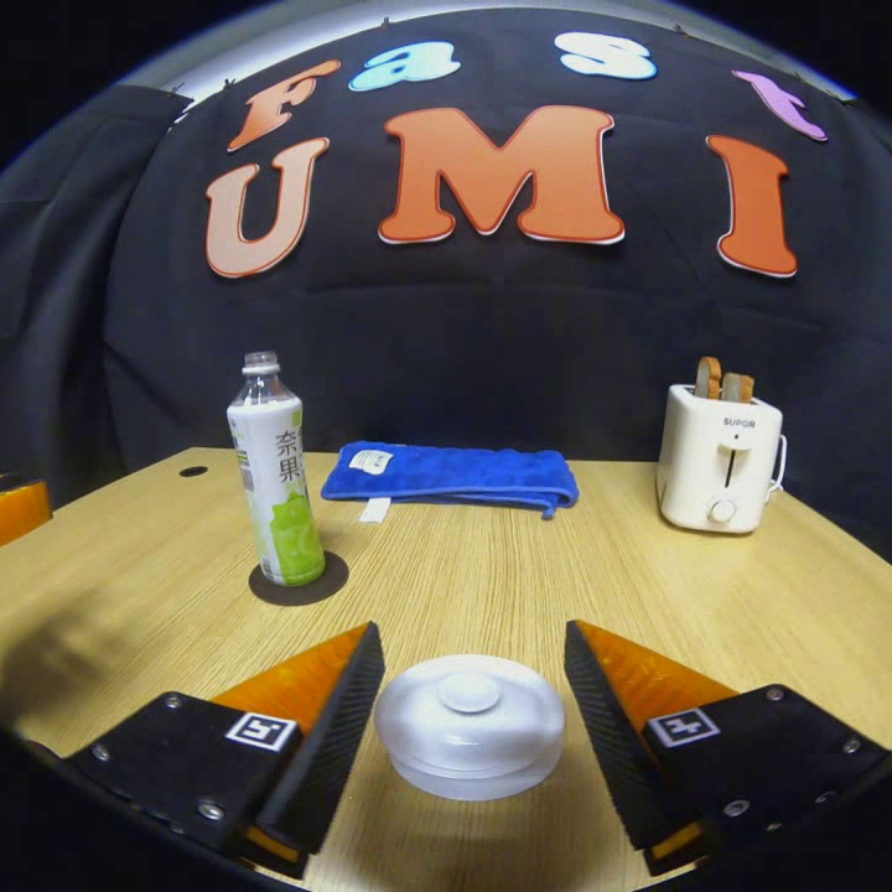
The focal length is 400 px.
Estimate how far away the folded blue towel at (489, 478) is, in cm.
59.3
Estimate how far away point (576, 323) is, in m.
0.564
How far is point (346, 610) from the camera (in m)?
0.291
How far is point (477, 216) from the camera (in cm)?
50.6
